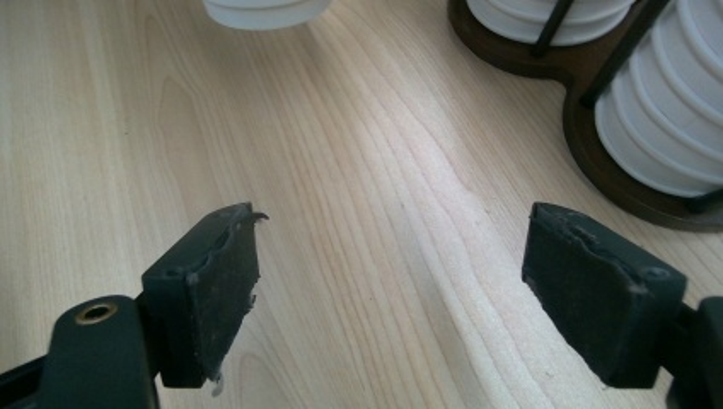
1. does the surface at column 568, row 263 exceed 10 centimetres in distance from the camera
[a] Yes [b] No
b
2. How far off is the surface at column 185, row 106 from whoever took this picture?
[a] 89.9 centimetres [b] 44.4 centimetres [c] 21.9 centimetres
c
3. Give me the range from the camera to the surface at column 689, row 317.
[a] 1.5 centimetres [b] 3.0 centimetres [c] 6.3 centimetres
c
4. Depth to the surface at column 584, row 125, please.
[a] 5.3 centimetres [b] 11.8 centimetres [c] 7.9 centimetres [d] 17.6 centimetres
d
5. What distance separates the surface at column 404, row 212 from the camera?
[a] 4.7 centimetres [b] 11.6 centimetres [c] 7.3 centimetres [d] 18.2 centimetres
d
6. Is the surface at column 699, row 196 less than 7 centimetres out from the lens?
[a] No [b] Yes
a
